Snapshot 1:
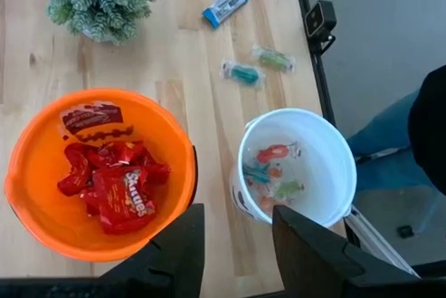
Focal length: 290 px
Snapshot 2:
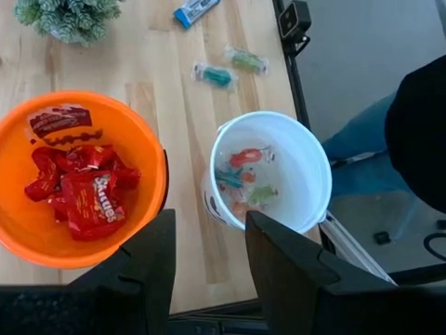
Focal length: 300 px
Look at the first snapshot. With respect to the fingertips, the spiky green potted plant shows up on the left side of the frame.
